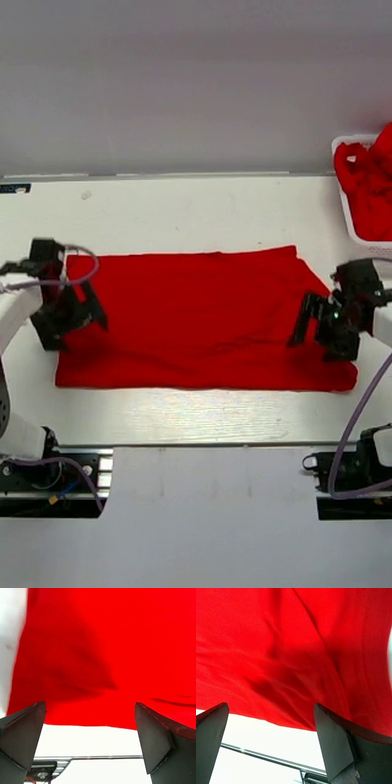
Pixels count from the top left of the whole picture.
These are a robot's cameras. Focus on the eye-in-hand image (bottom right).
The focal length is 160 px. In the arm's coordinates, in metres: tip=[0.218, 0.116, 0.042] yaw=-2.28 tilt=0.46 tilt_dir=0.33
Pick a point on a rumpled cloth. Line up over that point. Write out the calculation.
Rumpled cloth: at (269, 649)
Where the gripper would land: (285, 684)
Offset right in the image ~ -0.018 m
Offset up in the image ~ 0.038 m
Image right, in the arm's axes = (cos(yaw), sin(yaw)) = (cos(-2.28), sin(-2.28)) = (-0.651, -0.759)
Image up, in the arm's axes = (-sin(yaw), cos(yaw)) = (0.759, -0.651)
Move = offset right * image right + offset up * image up = -0.018 * (-0.651, -0.759) + 0.038 * (0.759, -0.651) = (0.041, -0.011) m
Target = tip + move = (0.218, 0.116) + (0.041, -0.011) = (0.259, 0.105) m
Length of the move = sqrt(0.041**2 + (-0.011)**2) = 0.042 m
Lined up already (within 0.02 m)? 0.042 >= 0.02, so no
